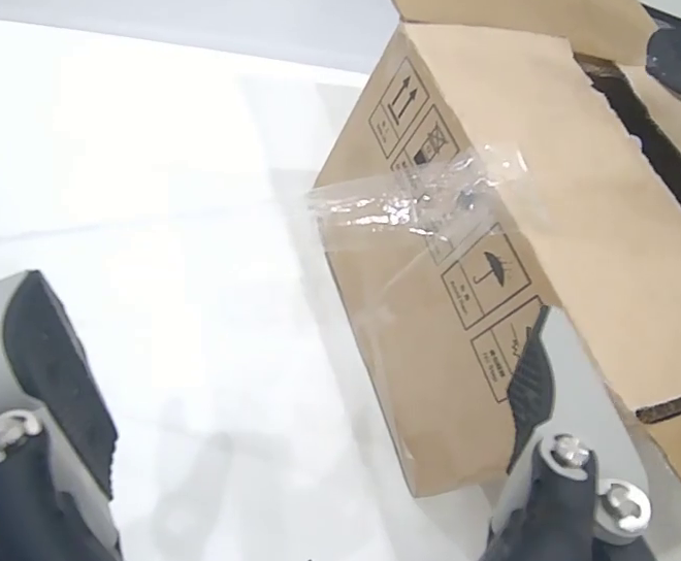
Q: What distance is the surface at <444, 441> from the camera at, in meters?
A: Roughly 0.274 m from the viewpoint.
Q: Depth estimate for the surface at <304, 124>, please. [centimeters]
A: I'd estimate 44.9 cm.
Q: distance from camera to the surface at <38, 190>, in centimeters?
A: 31.1 cm or so.
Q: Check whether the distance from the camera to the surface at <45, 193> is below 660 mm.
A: Yes.
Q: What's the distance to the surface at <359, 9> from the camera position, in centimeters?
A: 192.7 cm from the camera.
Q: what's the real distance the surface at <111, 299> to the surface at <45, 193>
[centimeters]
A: It comes to 9.2 cm.
